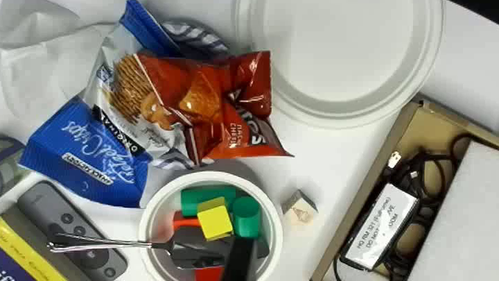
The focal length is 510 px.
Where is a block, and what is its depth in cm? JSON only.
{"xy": [212, 214], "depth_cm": 53.1}
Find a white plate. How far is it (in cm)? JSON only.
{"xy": [338, 5], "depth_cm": 54.0}
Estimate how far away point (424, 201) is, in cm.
61.2
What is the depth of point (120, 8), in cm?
51.6
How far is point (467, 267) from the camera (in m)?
0.595
